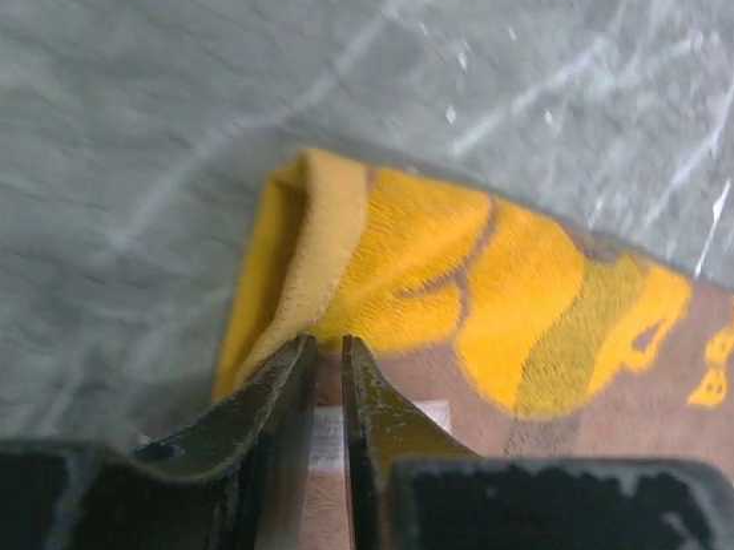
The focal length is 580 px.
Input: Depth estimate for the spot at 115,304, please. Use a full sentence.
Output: The depth of the spot at 115,304 is 4.8 in.
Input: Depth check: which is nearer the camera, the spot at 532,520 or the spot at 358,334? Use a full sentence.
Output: For the spot at 532,520 versus the spot at 358,334, closer to the camera is the spot at 532,520.
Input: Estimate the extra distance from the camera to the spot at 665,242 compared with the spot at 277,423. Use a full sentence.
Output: From the viewpoint, the spot at 665,242 is farther than the spot at 277,423 by approximately 7.0 in.
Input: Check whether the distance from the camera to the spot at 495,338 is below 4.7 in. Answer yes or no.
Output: No
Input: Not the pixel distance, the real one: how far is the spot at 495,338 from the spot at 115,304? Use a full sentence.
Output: The distance from the spot at 495,338 to the spot at 115,304 is 4.7 in.
